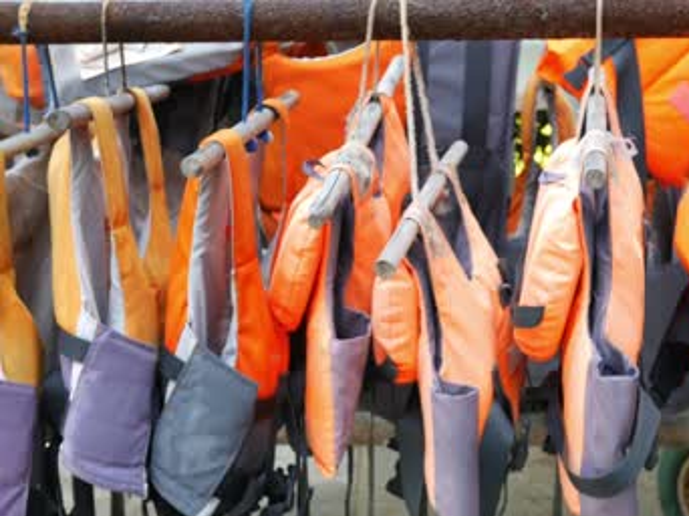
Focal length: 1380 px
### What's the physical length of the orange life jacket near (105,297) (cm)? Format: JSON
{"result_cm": 53.5}

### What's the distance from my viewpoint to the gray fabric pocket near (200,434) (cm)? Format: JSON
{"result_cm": 184.6}

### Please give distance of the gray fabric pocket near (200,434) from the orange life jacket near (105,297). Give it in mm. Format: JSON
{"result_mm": 258}

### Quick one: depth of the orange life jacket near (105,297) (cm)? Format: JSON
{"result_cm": 194.8}

